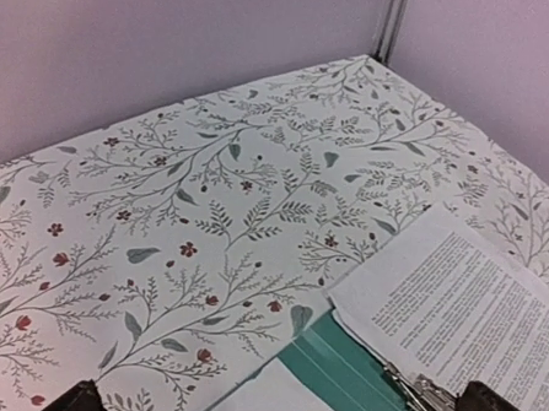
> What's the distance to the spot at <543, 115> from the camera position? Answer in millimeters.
568 mm
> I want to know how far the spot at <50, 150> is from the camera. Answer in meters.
0.468 m
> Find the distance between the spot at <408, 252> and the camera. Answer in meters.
0.414 m
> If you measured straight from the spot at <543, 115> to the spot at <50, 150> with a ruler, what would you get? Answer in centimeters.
72.2 cm
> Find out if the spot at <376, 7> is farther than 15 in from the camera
yes
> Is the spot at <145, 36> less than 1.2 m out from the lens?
yes
